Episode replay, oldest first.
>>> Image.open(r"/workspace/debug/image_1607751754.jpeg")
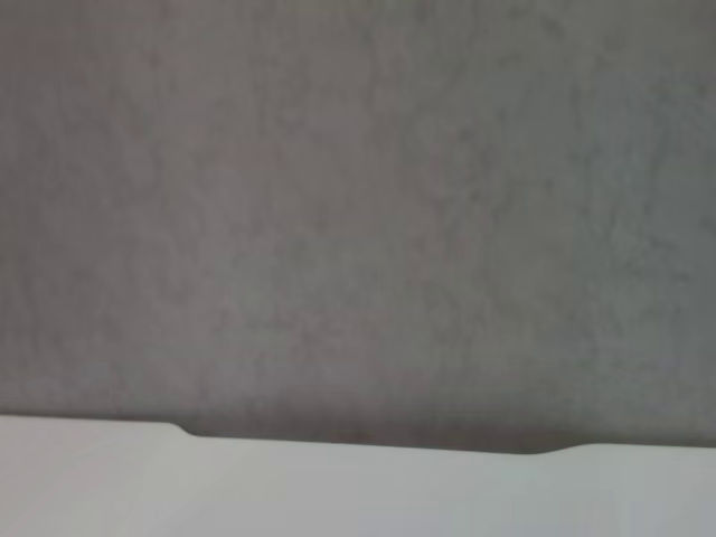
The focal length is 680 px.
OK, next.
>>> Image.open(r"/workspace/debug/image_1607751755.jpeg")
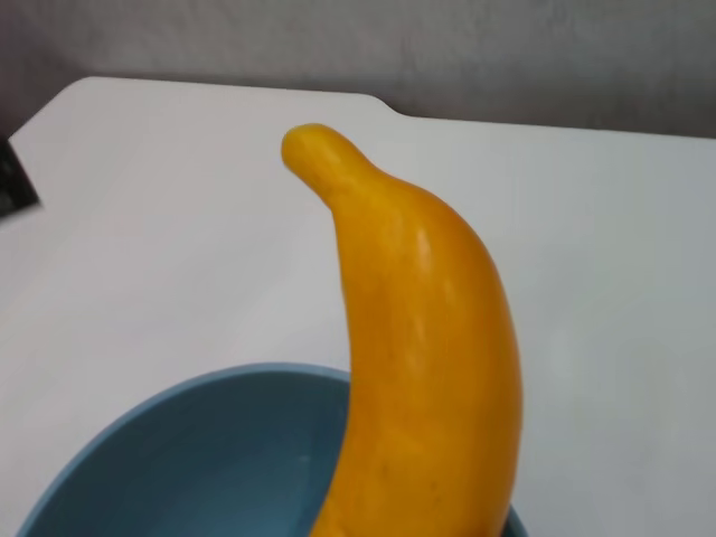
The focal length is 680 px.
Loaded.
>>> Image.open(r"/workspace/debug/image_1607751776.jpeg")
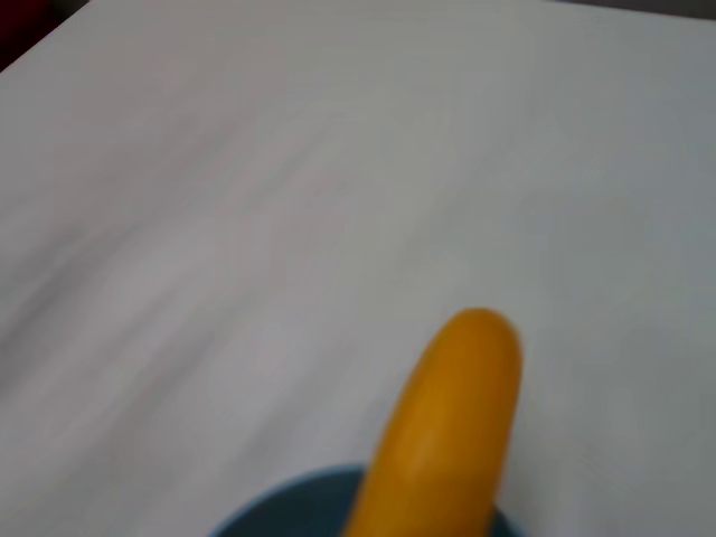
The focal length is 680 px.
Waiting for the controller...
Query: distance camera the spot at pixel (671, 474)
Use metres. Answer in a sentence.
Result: The picture puts the spot at pixel (671, 474) at a depth of 0.278m.
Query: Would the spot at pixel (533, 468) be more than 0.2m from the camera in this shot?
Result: Yes
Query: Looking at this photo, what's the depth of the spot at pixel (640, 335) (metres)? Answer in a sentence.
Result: The range from the camera to the spot at pixel (640, 335) is 0.320m.
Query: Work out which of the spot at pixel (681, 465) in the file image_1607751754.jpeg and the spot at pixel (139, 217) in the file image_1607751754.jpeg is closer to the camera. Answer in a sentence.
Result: Looking at the spot at pixel (681, 465) in the file image_1607751754.jpeg and the spot at pixel (139, 217) in the file image_1607751754.jpeg, the camera sits closer to the spot at pixel (681, 465) in the file image_1607751754.jpeg.
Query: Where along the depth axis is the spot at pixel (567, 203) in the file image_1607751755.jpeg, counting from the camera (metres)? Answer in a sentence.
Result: From the lens, the spot at pixel (567, 203) in the file image_1607751755.jpeg is about 0.425m away.
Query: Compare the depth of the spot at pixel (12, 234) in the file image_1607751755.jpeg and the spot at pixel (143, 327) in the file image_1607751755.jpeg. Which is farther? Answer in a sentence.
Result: Out of the spot at pixel (12, 234) in the file image_1607751755.jpeg and the spot at pixel (143, 327) in the file image_1607751755.jpeg, the one further from the camera is the spot at pixel (12, 234) in the file image_1607751755.jpeg.
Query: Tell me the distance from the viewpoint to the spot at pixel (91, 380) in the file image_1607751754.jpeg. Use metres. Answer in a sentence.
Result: Measured from the camera, the spot at pixel (91, 380) in the file image_1607751754.jpeg is 0.707m away.
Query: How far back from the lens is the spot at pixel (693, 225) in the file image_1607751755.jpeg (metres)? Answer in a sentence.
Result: The spot at pixel (693, 225) in the file image_1607751755.jpeg lies at roughly 0.386m from the camera.
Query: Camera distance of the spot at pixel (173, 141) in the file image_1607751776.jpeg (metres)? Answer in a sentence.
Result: The spot at pixel (173, 141) in the file image_1607751776.jpeg sits 0.524m from the camera.
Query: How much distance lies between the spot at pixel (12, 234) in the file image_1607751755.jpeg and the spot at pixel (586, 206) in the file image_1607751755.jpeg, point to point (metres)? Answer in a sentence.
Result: The estimated distance from the spot at pixel (586, 206) in the file image_1607751755.jpeg to the spot at pixel (12, 234) in the file image_1607751755.jpeg is 0.474m.
